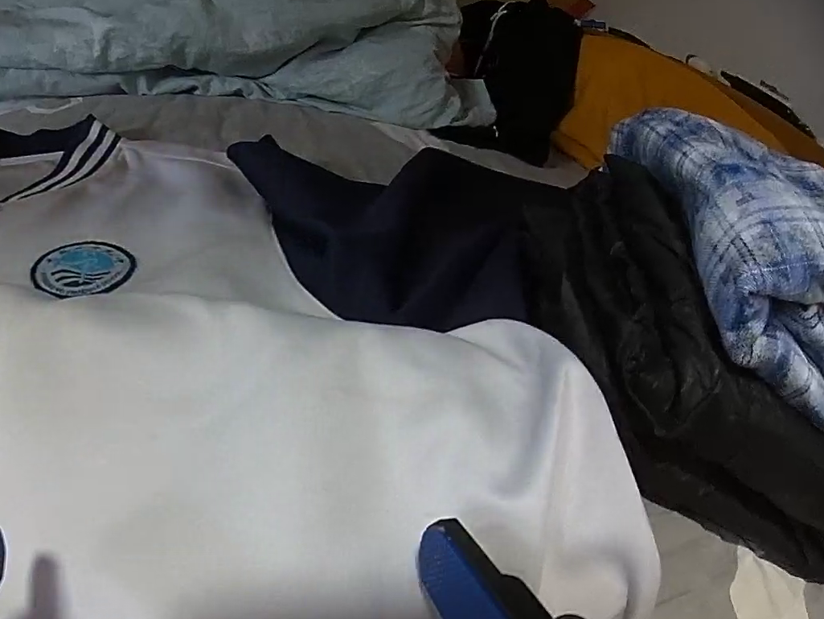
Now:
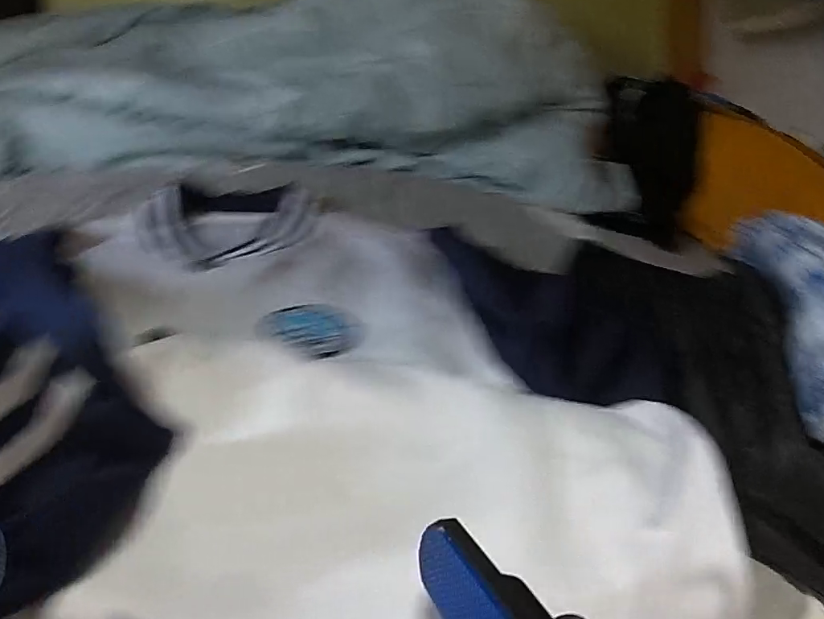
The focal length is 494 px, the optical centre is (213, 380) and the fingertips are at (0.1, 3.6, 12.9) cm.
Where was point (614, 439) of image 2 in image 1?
[453, 371]
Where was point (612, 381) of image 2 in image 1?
[457, 299]
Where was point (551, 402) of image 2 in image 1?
[365, 329]
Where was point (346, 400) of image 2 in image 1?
[88, 345]
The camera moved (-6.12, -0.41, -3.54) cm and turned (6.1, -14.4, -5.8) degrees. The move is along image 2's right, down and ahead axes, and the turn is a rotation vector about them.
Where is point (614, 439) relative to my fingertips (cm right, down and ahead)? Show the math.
Match in image 1: (453, 371)
Lens distortion: too large to triangulate
Depth by eye ≈ 16.5 cm
Right of the camera ≈ 17.9 cm
Down from the camera ≈ 2.6 cm
Offset = (right, down, depth) − fingertips = (17.9, 2.6, 16.5) − (0.1, 3.6, 12.9) = (17.8, -1.0, 3.6) cm
Between the fingers? no
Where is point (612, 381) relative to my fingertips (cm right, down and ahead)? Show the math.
Match in image 1: (457, 299)
Lens distortion: too large to triangulate
Depth by eye ≈ 21.8 cm
Right of the camera ≈ 23.3 cm
Down from the camera ≈ 0.0 cm
Offset = (right, down, depth) − fingertips = (23.3, 0.0, 21.8) − (0.1, 3.6, 12.9) = (23.2, -3.6, 8.9) cm
Between the fingers? no
